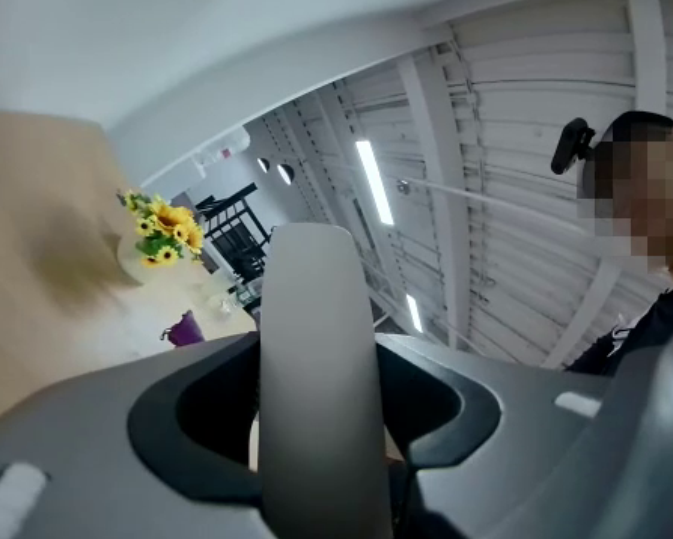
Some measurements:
Operator: Estimate how far point (465, 264) lies from point (396, 231) in the physical scene.
A) 3.2 m
B) 0.3 m
C) 1.5 m
D) 0.7 m
Robot: C) 1.5 m
Operator: Estimate how far point (481, 121) lies from point (324, 387) in the physical scene.
A) 2.3 m
B) 1.4 m
C) 3.8 m
Robot: A) 2.3 m
Operator: Estimate how far point (465, 333) lies from point (250, 82) in the physical scene.
A) 4.6 m
B) 21.4 m
C) 9.9 m
D) 2.1 m
Robot: A) 4.6 m
Operator: Please determine whether point (250, 82) is closer to the camera than point (481, 121).
A) No
B) Yes
Robot: B) Yes
Operator: For this image, is the camera closer to point (194, 375) or not, when compared with point (396, 231)?
A) No
B) Yes
Robot: B) Yes
Operator: Camera-to-point (465, 264) range?
A) 2.8 m
B) 1.5 m
Robot: A) 2.8 m
Operator: depth from camera for point (465, 333)
A) 1.0 m
B) 3.9 m
C) 2.0 m
Robot: B) 3.9 m
Operator: How far does the camera sit from point (324, 387) (m)? Roughly is fine.
Robot: 0.1 m
